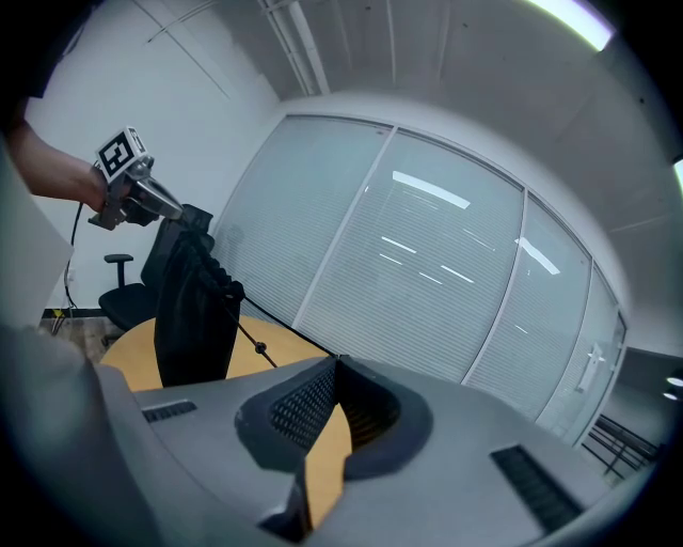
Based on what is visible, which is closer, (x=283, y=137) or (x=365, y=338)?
(x=365, y=338)

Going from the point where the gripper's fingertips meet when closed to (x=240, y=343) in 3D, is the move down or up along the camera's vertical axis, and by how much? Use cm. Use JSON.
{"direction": "down", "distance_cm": 22.2}

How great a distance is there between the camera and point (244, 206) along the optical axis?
1.133 metres

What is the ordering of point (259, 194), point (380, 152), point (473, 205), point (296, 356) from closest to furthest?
point (296, 356) < point (473, 205) < point (380, 152) < point (259, 194)

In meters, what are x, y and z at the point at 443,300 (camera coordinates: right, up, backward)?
(0.568, -0.131, -0.800)

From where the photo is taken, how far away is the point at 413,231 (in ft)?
2.820

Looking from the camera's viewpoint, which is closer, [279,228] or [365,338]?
[365,338]

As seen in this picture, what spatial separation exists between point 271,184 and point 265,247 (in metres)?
0.513

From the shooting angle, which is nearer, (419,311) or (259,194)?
(419,311)

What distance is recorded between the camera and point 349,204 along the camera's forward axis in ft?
3.125

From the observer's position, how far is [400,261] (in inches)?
34.04

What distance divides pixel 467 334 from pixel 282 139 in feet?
6.628

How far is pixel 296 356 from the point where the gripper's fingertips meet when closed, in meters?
0.711

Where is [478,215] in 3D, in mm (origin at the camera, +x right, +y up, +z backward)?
(849, 381, -778)

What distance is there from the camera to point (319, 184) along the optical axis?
3.304 ft

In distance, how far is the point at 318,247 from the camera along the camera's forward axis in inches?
38.43

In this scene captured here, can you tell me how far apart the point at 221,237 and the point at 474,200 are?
6.248 feet

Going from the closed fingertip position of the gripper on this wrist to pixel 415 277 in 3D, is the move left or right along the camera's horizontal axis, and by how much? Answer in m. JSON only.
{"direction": "right", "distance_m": 0.420}

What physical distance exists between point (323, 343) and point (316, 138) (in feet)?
4.980

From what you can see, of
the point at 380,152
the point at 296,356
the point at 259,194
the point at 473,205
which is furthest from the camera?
the point at 259,194

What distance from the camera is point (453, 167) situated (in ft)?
2.704

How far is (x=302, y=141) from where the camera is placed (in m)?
1.070

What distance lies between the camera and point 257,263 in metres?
1.064

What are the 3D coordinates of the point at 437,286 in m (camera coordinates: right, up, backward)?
(0.532, -0.054, -0.813)

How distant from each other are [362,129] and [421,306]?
4.351 ft

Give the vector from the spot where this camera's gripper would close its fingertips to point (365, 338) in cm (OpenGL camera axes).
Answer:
(14.6, -29.3, -76.8)

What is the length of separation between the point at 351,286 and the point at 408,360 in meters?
0.535
